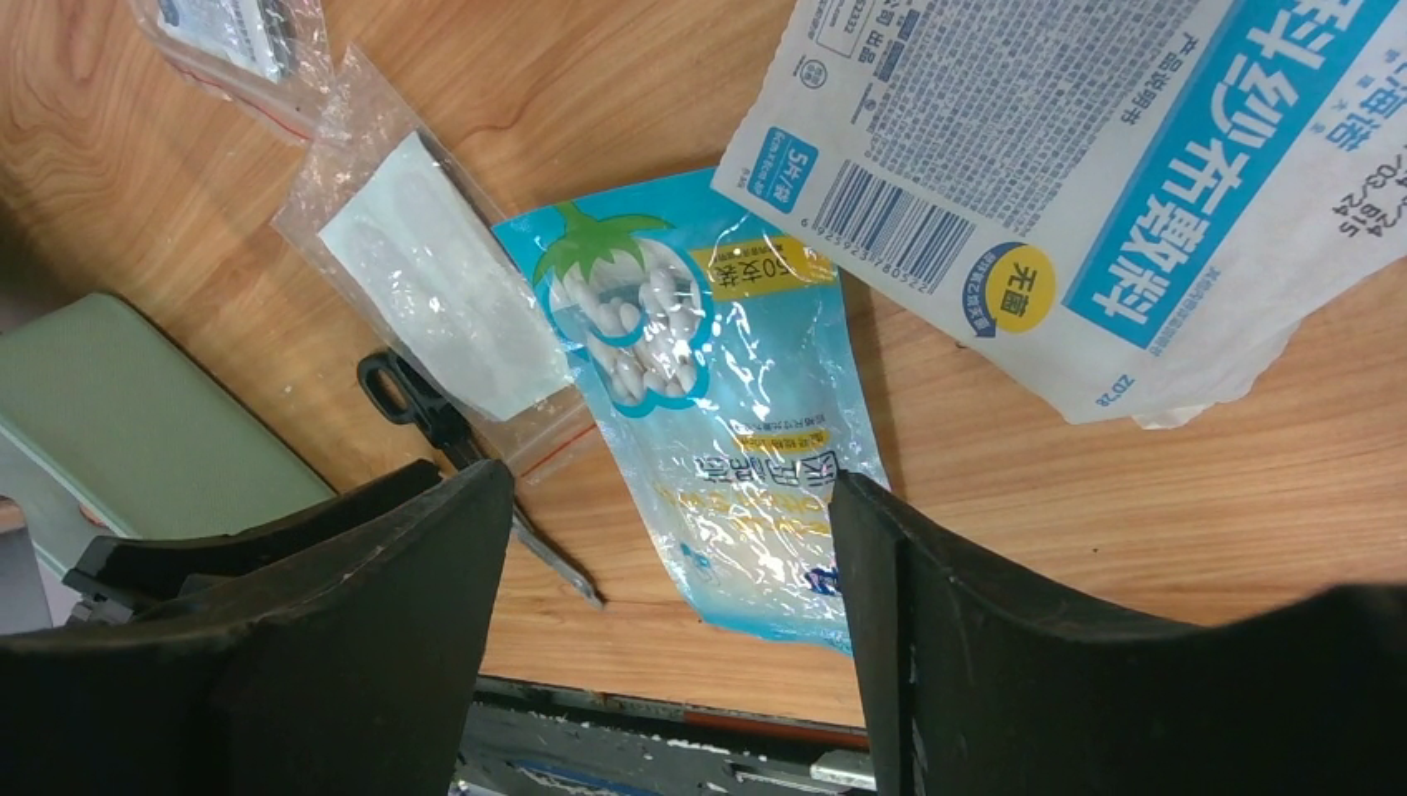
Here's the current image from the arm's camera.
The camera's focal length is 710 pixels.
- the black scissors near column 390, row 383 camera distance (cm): 30
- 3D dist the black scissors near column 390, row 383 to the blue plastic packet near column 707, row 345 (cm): 17
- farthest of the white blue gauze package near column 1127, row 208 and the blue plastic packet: blue plastic packet
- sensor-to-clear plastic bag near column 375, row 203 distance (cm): 22
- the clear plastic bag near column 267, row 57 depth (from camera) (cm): 21
